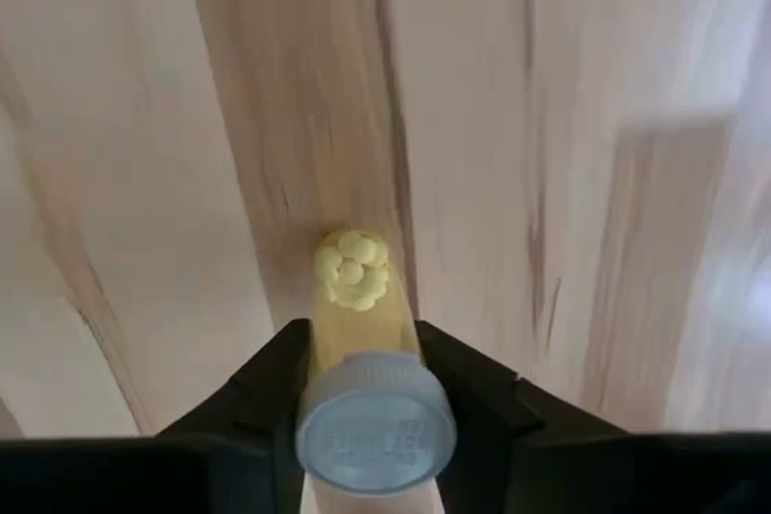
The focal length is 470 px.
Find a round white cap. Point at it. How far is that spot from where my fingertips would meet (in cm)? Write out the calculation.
Where the fingertips would meet: pixel (368, 338), depth ≈ 10.9 cm
Round white cap: pixel (376, 436), depth ≈ 7.0 cm
Forward = object depth − fingertip depth = 7.0 − 10.9 = -3.9 cm
Right of the fingertips ≈ -0.3 cm
Down from the fingertips ≈ 0.8 cm
Distance = √(forward² + right² + down²) = √((-3.9)² + (-0.3)² + 0.8²) = 4.0 cm
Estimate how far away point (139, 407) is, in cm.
14.1
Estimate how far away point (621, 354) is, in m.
0.148
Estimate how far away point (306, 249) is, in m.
0.124
